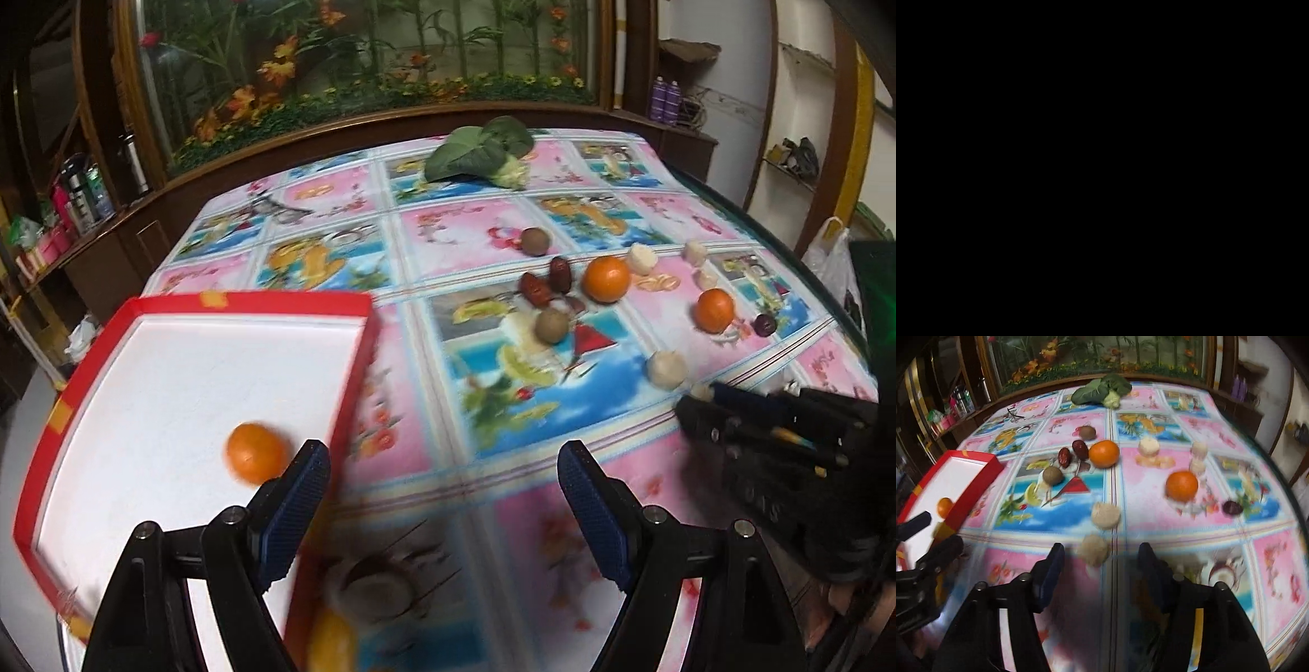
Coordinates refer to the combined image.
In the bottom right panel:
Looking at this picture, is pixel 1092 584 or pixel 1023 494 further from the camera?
pixel 1023 494

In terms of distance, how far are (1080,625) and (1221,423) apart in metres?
0.467

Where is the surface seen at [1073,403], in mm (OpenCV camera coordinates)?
(-67, -251, 325)

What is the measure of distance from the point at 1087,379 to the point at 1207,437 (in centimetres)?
100.1

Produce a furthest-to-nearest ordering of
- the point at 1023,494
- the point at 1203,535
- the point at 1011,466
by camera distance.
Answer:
the point at 1011,466 > the point at 1023,494 > the point at 1203,535

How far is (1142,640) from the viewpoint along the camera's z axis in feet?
0.254

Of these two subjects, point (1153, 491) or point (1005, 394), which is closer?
point (1153, 491)

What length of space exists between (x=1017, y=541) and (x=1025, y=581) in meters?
0.074

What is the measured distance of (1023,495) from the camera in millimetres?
165

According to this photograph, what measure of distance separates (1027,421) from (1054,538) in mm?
319

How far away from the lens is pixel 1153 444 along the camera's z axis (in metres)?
0.178

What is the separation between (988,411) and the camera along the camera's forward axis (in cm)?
90.1

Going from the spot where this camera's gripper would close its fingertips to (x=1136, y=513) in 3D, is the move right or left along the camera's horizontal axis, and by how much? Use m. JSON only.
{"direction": "right", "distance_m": 0.031}

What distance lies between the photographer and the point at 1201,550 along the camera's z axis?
113mm

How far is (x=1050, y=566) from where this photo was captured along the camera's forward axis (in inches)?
3.36

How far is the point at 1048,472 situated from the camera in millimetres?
157

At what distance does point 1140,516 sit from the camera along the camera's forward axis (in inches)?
5.44

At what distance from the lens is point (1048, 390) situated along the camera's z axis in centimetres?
88.3

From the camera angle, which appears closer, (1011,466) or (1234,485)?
(1234,485)

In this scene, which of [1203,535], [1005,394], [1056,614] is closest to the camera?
[1056,614]

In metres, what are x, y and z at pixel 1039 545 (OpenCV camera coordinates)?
(-0.053, 0.034, 0.128)

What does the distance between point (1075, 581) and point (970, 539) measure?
135 mm

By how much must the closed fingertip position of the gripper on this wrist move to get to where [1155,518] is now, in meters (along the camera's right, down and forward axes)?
(0.047, -0.026, 0.007)

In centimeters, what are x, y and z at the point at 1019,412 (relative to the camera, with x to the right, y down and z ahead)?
(-23.9, -27.6, 36.5)

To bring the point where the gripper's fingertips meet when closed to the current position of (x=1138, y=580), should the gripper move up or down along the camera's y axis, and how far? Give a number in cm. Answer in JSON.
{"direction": "down", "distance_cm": 1.8}

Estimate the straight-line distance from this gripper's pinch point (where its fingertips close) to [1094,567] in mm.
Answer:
18

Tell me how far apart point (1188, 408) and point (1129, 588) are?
1.398 feet
